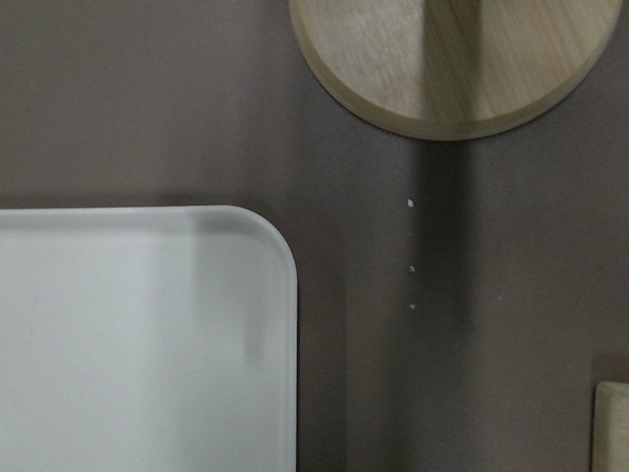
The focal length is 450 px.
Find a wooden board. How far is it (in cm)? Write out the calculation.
Position in the image: (430, 69)
Opposite edges: (313, 69), (590, 69)
Size in pixels = 590 − 313 = 277 px
Actual size ≈ 12.2 cm
Depth = focal length × actual size ÷ size in pixels = 450 × 12.2 ÷ 277 = 19.8 cm
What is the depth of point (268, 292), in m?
0.214
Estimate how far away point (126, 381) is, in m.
0.220
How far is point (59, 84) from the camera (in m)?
0.240
